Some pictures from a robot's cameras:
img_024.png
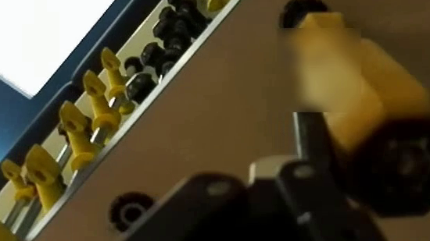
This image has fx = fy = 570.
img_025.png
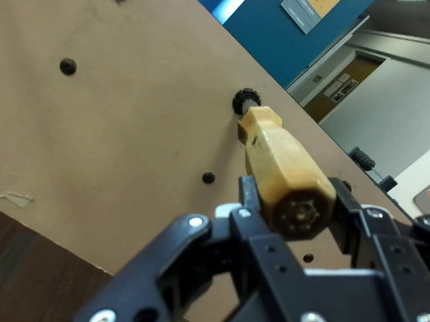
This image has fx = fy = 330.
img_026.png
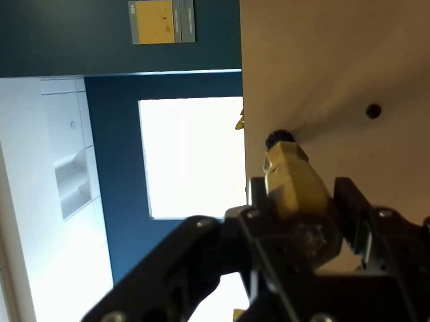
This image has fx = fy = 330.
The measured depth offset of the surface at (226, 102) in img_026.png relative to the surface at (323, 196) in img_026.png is 299.7 centimetres.
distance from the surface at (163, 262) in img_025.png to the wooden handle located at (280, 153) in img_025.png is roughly 8.8 centimetres
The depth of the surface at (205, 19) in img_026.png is 182.5 centimetres.
